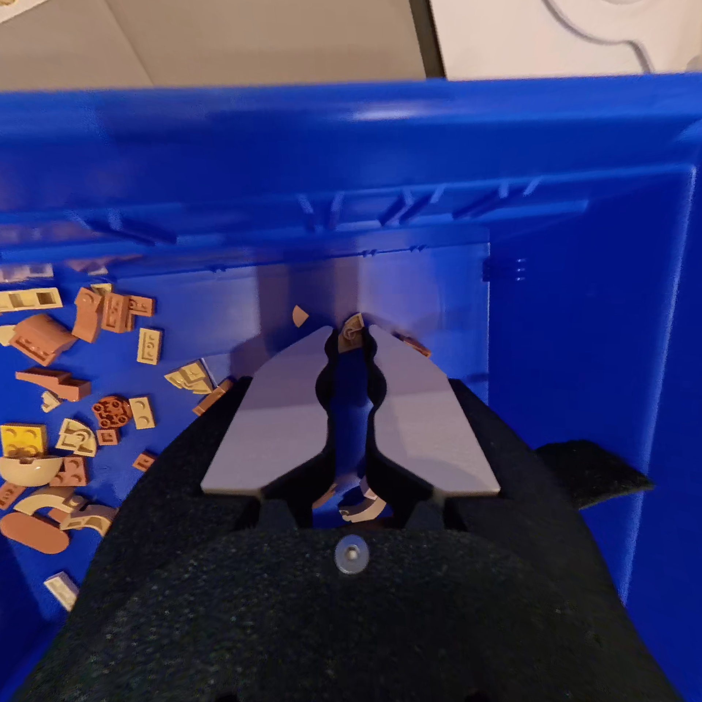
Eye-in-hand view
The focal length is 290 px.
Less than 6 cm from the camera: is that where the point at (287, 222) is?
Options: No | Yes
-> No
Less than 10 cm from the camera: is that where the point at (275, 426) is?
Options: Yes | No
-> Yes
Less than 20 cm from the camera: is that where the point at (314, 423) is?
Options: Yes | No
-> Yes
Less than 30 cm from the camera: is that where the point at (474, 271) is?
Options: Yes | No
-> Yes
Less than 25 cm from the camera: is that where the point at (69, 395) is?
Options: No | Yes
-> Yes
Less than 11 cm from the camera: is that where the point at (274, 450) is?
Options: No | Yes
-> Yes
